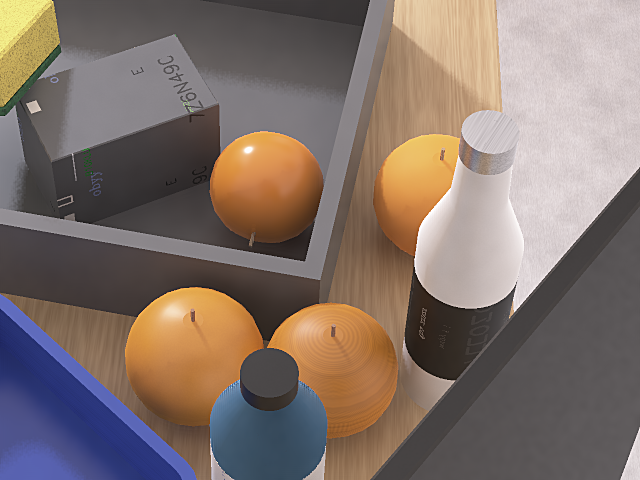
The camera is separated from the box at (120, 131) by 1.016 m.
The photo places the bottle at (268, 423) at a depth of 0.818 m.
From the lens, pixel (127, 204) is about 1.066 m away.
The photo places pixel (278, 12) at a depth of 1.191 m.
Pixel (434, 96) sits 1.149 m from the camera.
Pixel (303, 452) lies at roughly 0.832 m from the camera.
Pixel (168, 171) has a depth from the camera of 1.061 m.
